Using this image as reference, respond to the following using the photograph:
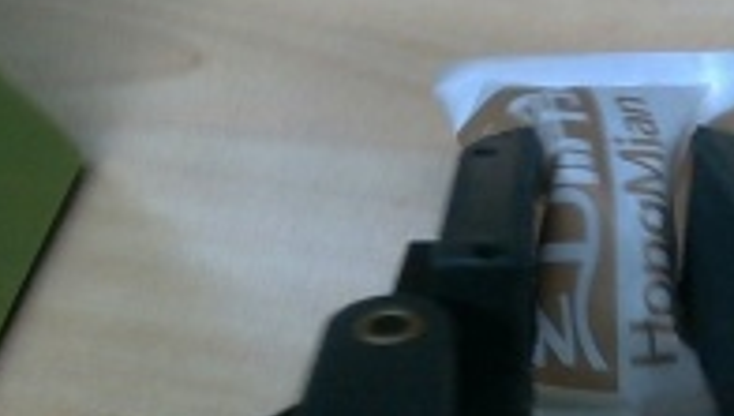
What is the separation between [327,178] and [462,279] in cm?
6.1

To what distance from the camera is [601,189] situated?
0.092 metres

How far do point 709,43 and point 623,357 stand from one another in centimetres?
6.6

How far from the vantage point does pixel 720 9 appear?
12.8 cm

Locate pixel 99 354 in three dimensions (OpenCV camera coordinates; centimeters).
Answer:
(-3.7, 2.1, 12.7)

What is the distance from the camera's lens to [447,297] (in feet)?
0.245

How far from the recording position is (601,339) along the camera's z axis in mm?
86

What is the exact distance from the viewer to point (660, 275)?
0.288 feet

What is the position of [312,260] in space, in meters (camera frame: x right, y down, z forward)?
(-0.007, 0.008, 0.126)

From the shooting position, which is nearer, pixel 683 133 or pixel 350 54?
pixel 683 133

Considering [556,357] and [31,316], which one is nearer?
[556,357]

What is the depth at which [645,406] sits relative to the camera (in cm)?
8.3

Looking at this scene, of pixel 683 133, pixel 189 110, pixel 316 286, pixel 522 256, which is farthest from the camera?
pixel 189 110

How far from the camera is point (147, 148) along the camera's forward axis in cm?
14.3

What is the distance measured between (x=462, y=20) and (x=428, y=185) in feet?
0.110

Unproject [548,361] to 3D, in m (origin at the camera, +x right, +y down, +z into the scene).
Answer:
(0.020, 0.017, 0.087)

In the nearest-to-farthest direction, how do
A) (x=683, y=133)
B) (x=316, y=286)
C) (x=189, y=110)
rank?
(x=683, y=133)
(x=316, y=286)
(x=189, y=110)

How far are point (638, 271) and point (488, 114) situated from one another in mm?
31

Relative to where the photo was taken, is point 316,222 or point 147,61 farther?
point 147,61

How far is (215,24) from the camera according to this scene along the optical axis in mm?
152

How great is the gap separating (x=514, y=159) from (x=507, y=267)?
21mm

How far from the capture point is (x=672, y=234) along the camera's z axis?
0.091m
